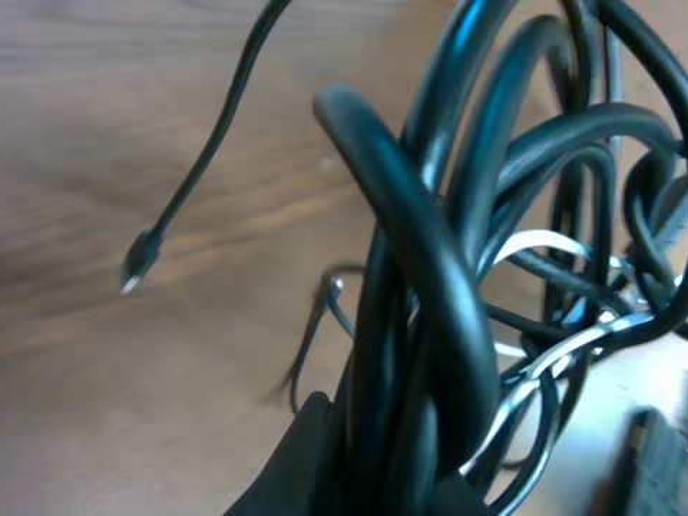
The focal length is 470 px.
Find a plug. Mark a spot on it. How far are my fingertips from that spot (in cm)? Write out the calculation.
Where the fingertips would meet: at (360, 423), depth ≈ 9.5 cm
Plug: at (142, 252), depth ≈ 31.5 cm
Ahead = object depth − fingertip depth = 31.5 − 9.5 = 22.0 cm
Right of the fingertips ≈ -15.0 cm
Down from the fingertips ≈ -3.7 cm
Distance = √(ahead² + right² + down²) = √(22.0² + (-15.0)² + (-3.7)²) = 26.9 cm
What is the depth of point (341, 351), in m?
0.364
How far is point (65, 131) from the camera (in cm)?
32.6
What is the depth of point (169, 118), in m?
0.380
